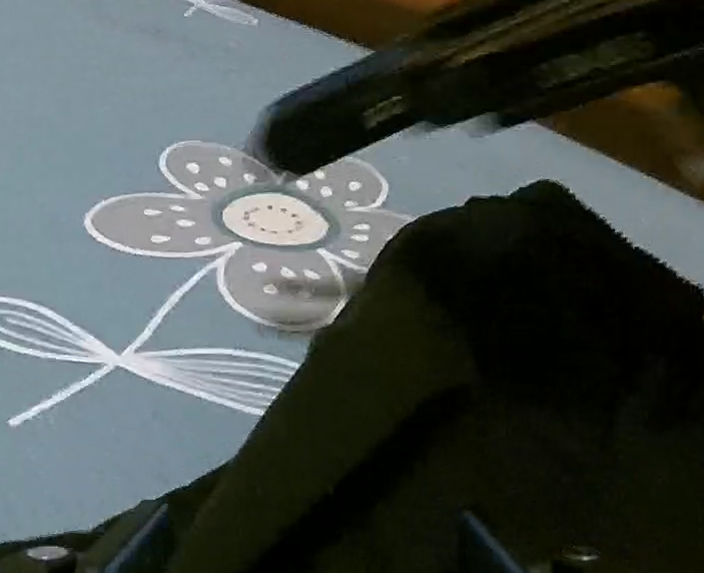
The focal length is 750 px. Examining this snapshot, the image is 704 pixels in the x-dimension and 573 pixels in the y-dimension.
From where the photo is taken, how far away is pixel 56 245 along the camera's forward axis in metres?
0.262

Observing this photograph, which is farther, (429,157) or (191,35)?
(191,35)

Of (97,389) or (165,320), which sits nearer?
(97,389)

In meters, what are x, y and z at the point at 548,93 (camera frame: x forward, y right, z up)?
(0.164, 0.045, 0.044)

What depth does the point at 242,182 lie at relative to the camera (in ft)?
1.130

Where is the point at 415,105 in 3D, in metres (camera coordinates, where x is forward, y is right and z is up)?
(0.172, 0.015, 0.042)

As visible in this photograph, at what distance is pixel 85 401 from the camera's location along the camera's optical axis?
8.06 inches

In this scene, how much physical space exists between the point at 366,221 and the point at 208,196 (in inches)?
2.86

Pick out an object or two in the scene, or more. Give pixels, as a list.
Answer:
- garment [527, 386]

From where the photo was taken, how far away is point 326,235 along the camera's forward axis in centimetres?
32.6

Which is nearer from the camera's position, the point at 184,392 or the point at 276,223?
the point at 184,392

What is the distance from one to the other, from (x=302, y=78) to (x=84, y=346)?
1.042ft

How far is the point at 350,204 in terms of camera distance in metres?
0.357

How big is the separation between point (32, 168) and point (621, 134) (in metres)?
0.425

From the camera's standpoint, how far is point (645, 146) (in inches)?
21.31

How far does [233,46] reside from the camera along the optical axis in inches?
20.20

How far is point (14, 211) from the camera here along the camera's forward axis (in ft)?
0.892

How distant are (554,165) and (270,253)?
0.267 m
